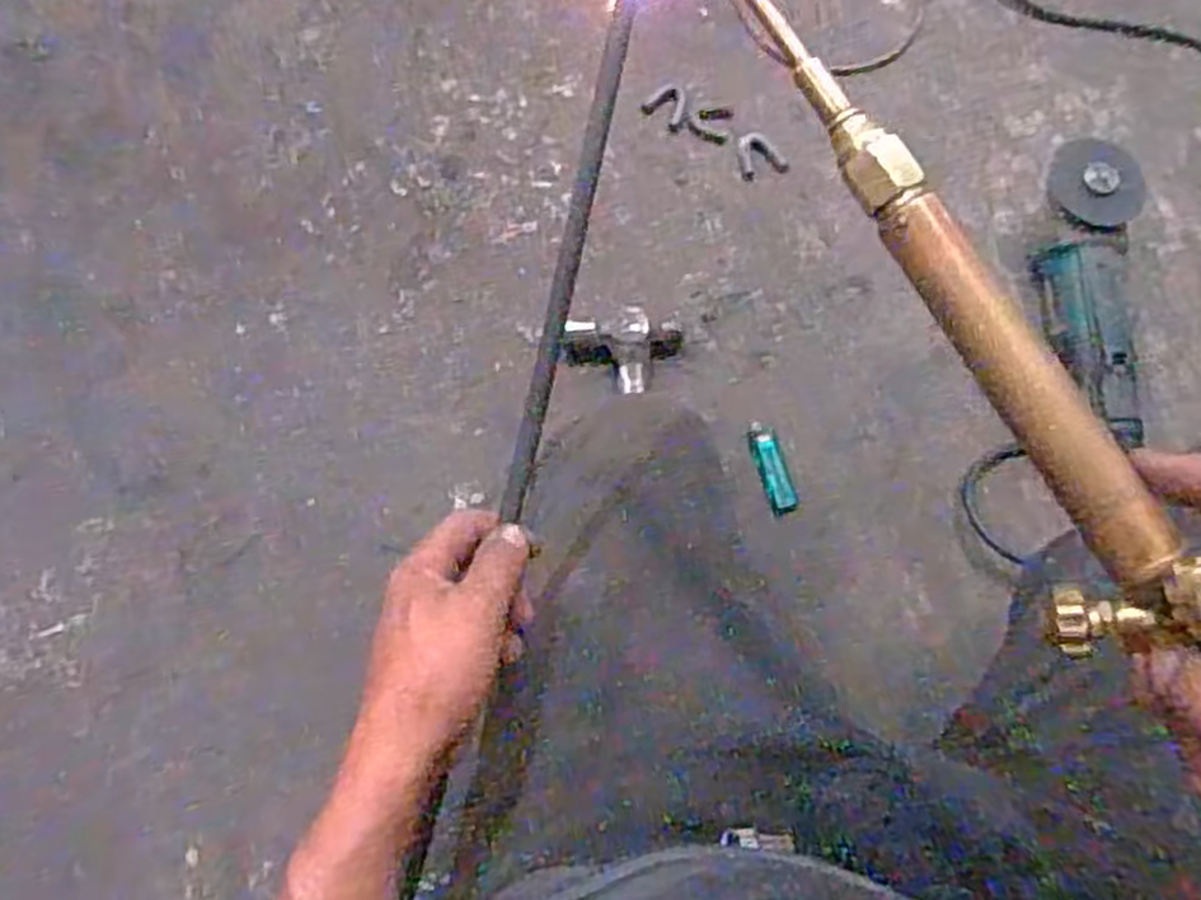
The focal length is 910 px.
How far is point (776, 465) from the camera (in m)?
0.831
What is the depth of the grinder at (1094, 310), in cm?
85.0
